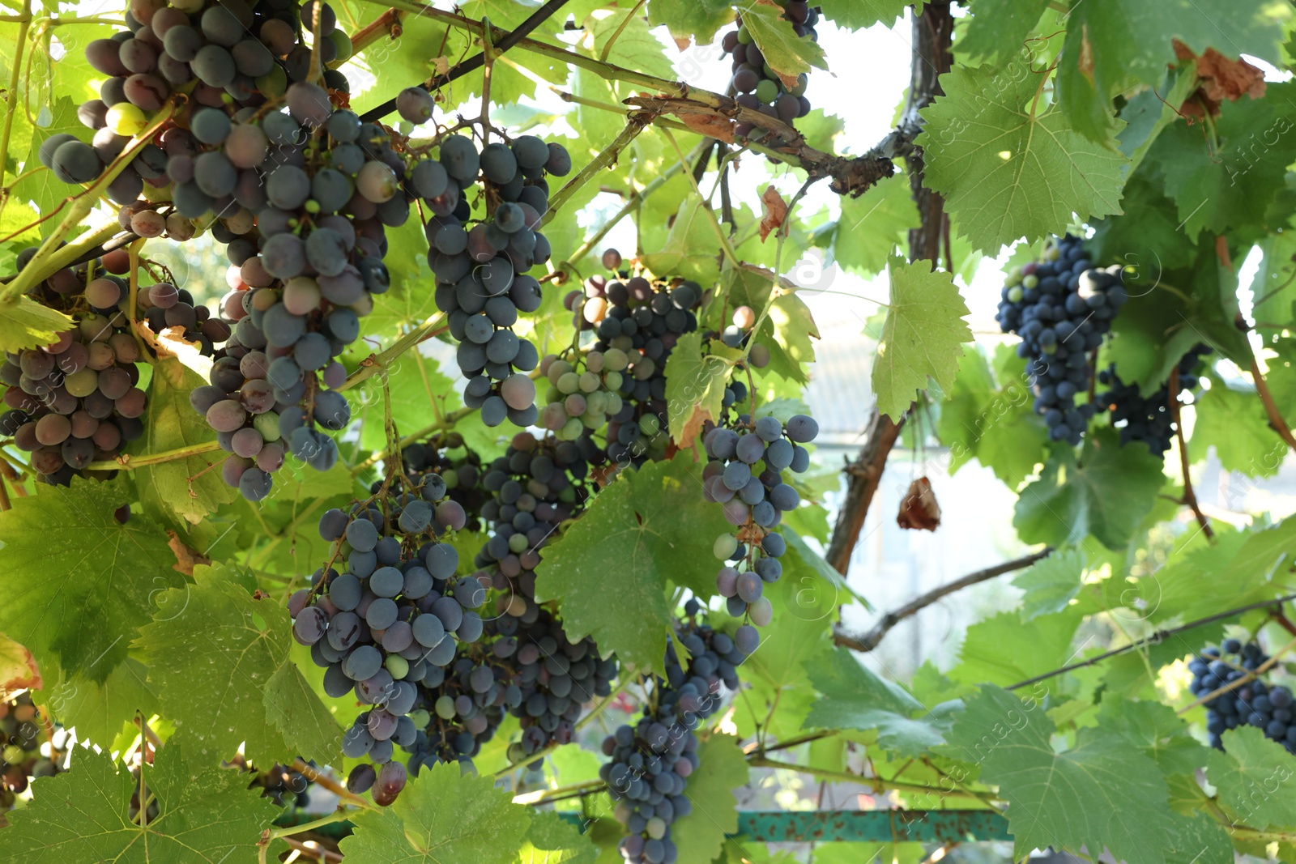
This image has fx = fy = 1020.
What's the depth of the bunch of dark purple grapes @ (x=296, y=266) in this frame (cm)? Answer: 43.2
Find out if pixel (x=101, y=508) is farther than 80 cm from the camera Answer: no
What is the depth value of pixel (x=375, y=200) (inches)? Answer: 17.6
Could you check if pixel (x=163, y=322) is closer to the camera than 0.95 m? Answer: yes
